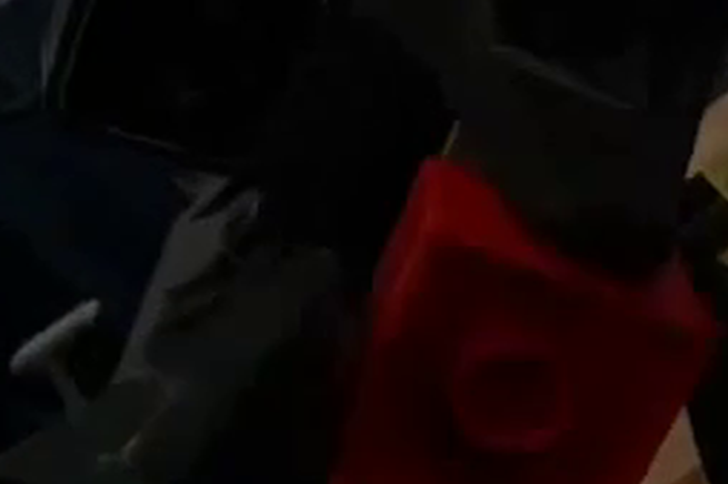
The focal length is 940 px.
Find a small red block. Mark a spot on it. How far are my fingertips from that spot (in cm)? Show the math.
Where the fingertips would meet: at (517, 282), depth ≈ 10.9 cm
Small red block: at (537, 359), depth ≈ 8.9 cm
Ahead = object depth - fingertip depth = 8.9 - 10.9 = -2.0 cm
Right of the fingertips ≈ 0.0 cm
Down from the fingertips ≈ 0.4 cm
Distance = sqrt(ahead^2 + right^2 + down^2) = sqrt((-2.0)^2 + 0.0^2 + 0.4^2) = 2.0 cm
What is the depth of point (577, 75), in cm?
13.1
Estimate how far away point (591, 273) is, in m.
0.092
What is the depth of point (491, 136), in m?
0.109
